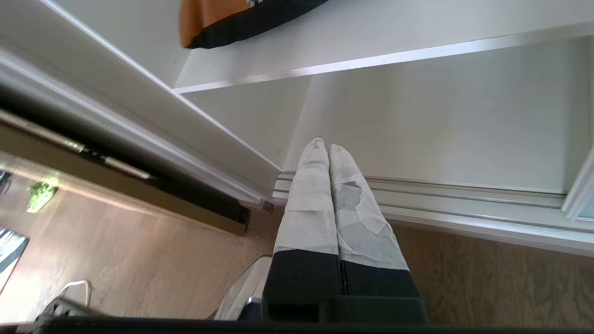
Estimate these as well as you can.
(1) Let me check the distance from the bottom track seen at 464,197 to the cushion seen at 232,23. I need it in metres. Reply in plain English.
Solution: I get 0.644 m.
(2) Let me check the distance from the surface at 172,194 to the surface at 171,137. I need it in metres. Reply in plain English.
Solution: I get 0.259 m.
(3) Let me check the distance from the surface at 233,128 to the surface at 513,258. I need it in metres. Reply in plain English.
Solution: I get 0.770 m.
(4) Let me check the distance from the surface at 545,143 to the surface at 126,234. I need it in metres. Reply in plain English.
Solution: I get 1.818 m.
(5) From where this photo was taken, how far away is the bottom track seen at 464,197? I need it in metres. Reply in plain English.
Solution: Its depth is about 0.724 m.
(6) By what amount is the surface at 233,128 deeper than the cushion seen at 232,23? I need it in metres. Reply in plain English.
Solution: The surface at 233,128 is farther by 0.320 m.
